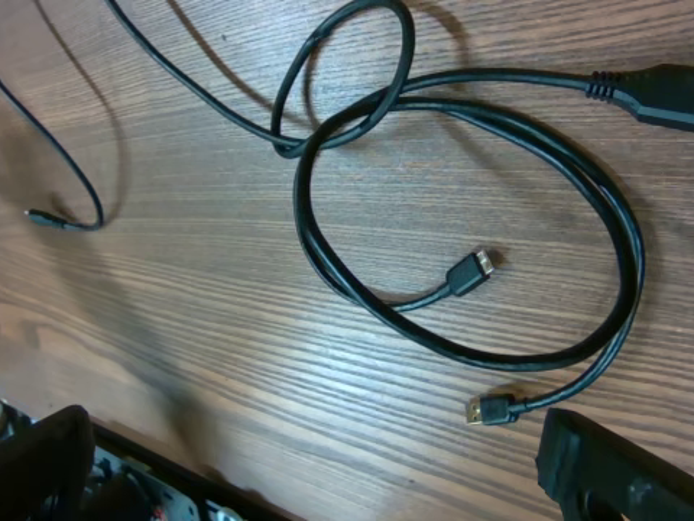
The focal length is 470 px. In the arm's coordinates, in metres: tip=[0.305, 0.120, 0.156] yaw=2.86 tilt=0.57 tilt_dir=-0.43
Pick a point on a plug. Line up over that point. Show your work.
Plug: pixel (678, 96)
Where the gripper would land: (510, 232)
Error right in the image ≈ 0.053 m
Error up in the image ≈ 0.063 m
Image right, in the arm's axes = (cos(yaw), sin(yaw)) = (cos(2.86), sin(2.86)) = (-0.961, 0.278)
Image up, in the arm's axes = (-sin(yaw), cos(yaw)) = (-0.278, -0.961)
Move = error right * image right + error up * image up = 0.053 * (-0.961, 0.278) + 0.063 * (-0.278, -0.961) = (-0.068, -0.046) m
Goal = tip + move = (0.305, 0.120) + (-0.068, -0.046) = (0.237, 0.074) m
Length of the move = sqrt((-0.068)^2 + (-0.046)^2) = 0.082 m
Lined up to begin with (within 0.02 m)? 0.082 >= 0.02, so no
